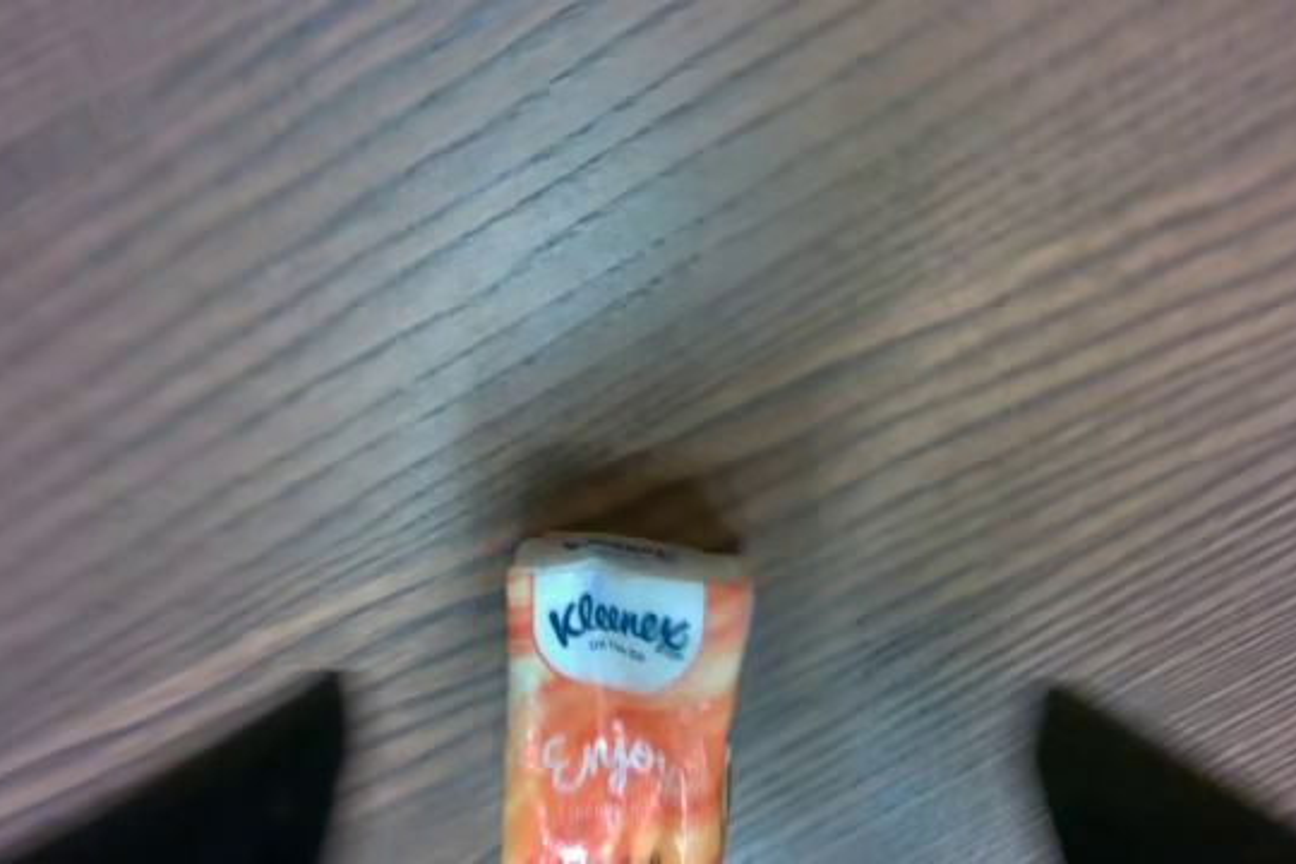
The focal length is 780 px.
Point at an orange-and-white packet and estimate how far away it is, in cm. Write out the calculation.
Location: (625, 608)
Edge pixels: (510, 697), (733, 701)
Apparent size = √((733 − 510)² + (701 − 697)²) = 223 px
Actual size ≈ 4.6 cm
Depth = focal length × actual size ÷ apparent size = 780 × 4.6 ÷ 223 = 16.1 cm
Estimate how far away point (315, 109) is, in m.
0.168
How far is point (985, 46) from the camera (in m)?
0.177
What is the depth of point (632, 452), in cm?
18.2
